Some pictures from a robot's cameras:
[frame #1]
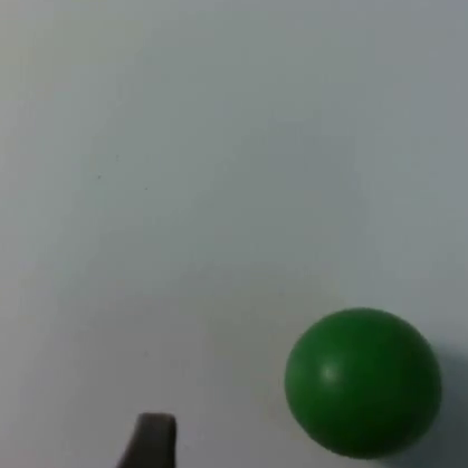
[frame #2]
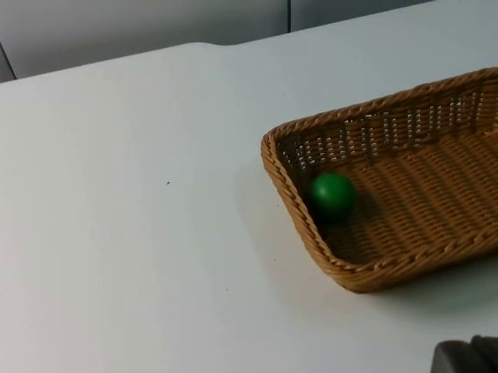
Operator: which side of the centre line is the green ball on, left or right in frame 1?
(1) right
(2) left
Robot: (1) right
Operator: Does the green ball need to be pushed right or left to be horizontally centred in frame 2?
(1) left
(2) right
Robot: (1) left
